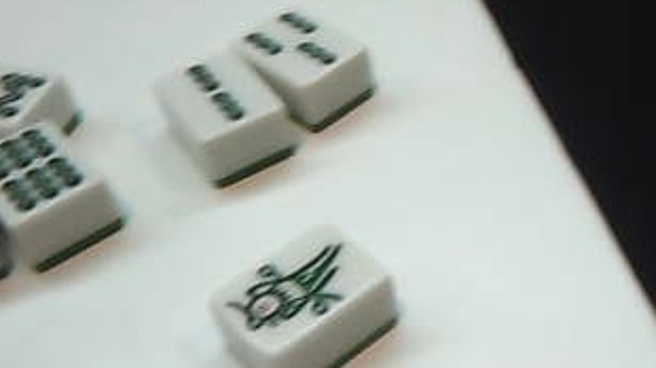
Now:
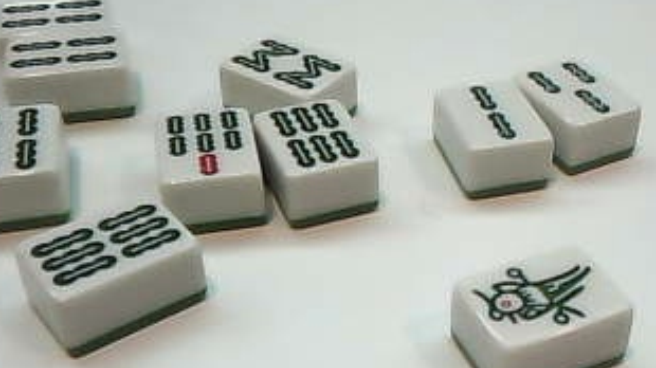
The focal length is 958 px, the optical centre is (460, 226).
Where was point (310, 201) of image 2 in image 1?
[43, 244]
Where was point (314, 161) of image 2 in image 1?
[34, 201]
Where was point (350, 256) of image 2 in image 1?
[105, 288]
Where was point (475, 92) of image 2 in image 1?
[194, 72]
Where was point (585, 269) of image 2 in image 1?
[335, 248]
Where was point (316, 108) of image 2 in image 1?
[26, 137]
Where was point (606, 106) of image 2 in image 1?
[332, 55]
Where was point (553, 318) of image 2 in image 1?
[312, 309]
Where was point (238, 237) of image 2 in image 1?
out of view
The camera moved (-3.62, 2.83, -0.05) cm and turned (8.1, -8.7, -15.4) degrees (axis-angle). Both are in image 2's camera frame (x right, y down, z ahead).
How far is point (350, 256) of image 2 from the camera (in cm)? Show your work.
Same point in image 1: (105, 288)
Lens distortion: small
Without the rotation = (105, 288) rotated by (-8.1, 8.7, 15.4) degrees = (237, 344)
Parallax in x = 237 - 350 = -113 px
Pixels from centre = 237 - 460 = -223 px
Depth = (focal length * move right - pixels from centre * move ahead) / parallax = (958 * (-3.62) - (-223) * (-0.05)) / (-113) = (-3467.96 - 11.15) / (-113) = -3479.11 / (-113) = 30.8 cm
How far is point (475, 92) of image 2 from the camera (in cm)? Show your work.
Same point in image 1: (194, 72)
Lens distortion: small
Without the rotation = (194, 72) rotated by (-8.1, 8.7, 15.4) degrees = (377, 167)
Parallax in x = 377 - 475 = -98 px
Pixels from centre = 377 - 460 = -83 px
Depth = (focal length * move right - pixels from centre * move ahead) / parallax = (958 * (-3.62) - (-83) * (-0.05)) / (-98) = (-3467.96 - 4.15) / (-98) = -3472.11 / (-98) = 35.4 cm
